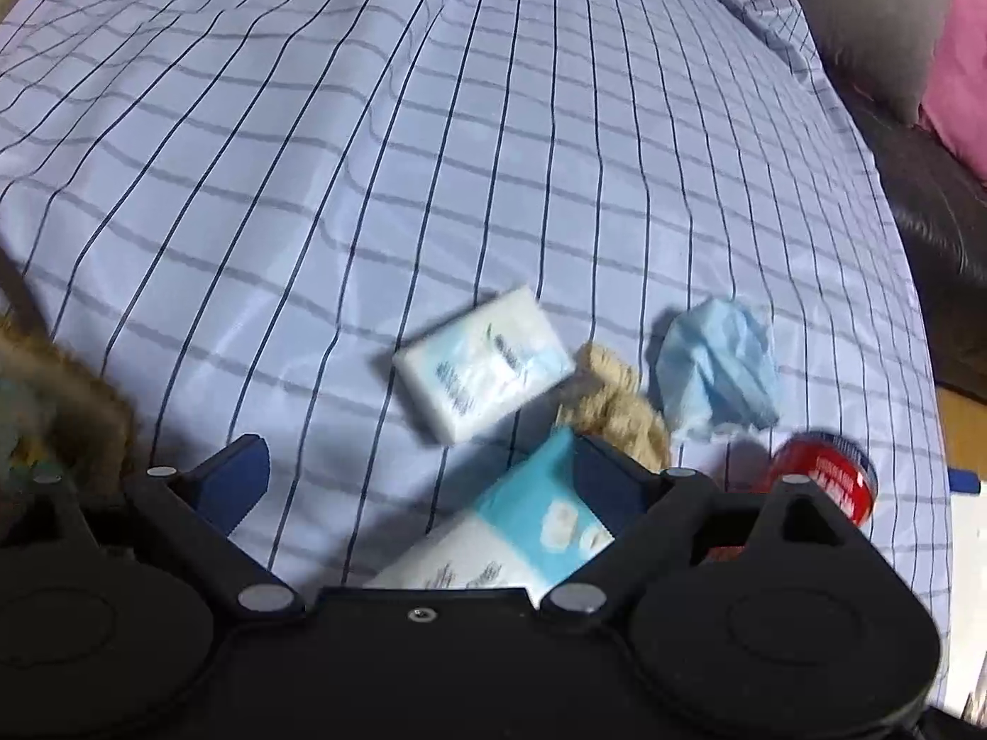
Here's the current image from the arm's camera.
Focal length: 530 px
Query: A person stands opposite the camera, facing it. Is 'reach right from the white tissue pack' the right advice for getting the blue face mask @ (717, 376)?
Result: No.
Query: If I want to set a napkin beside the blue face mask on the side away from the white tissue pack, which side of the blue face mask is that in the image, right or left?
Result: Right.
